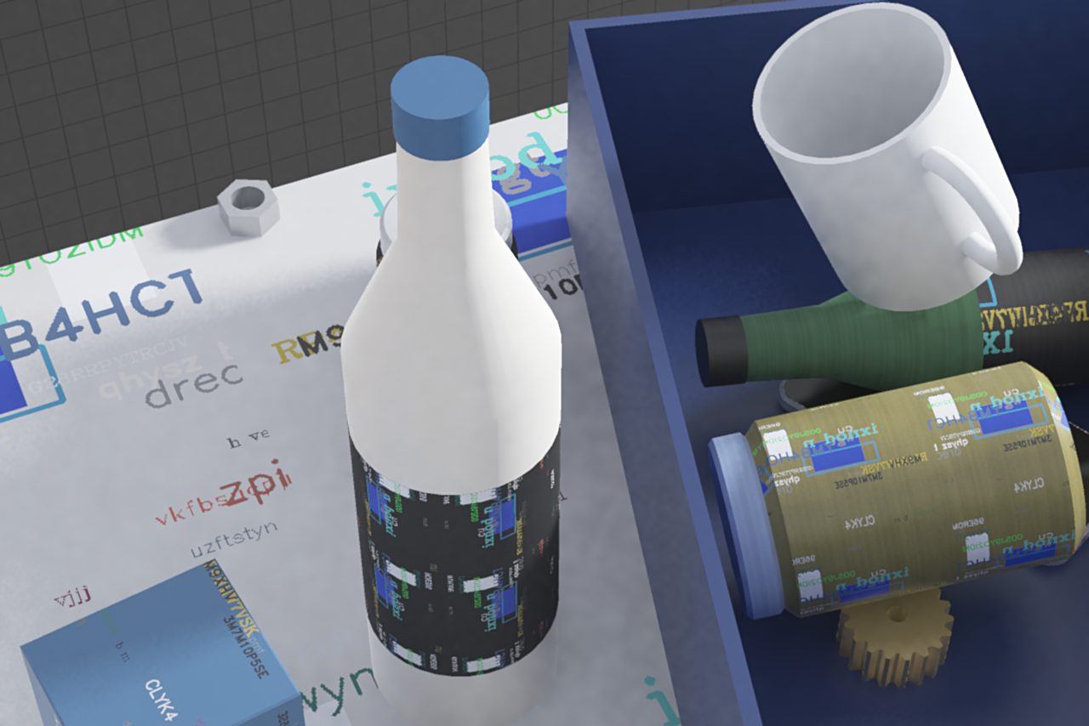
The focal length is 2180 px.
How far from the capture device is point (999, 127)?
1.056 metres

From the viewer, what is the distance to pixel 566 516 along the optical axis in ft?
3.079

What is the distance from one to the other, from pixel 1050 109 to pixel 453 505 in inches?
17.26

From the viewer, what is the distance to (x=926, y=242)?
0.888 metres

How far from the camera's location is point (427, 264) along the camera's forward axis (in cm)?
70.4

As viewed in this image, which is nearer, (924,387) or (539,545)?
(539,545)

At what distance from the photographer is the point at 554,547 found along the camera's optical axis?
817 millimetres

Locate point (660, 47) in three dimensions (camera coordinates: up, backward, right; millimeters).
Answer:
(143, -988, 53)

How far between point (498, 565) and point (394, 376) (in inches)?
3.92

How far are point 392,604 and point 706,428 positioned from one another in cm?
21.0

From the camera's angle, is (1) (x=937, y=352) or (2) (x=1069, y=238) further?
(2) (x=1069, y=238)

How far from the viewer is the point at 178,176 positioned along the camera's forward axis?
1292mm

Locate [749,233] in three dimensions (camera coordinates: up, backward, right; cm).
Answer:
(6.3, -105.3, 9.9)

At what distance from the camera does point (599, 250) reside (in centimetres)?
95.8

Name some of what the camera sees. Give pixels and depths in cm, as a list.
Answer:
- jar (898,492): 82.5 cm
- bottle (915,341): 92.7 cm

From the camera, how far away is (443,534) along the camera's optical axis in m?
0.770

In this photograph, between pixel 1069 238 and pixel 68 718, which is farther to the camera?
pixel 1069 238

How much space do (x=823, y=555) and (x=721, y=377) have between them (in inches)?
5.12
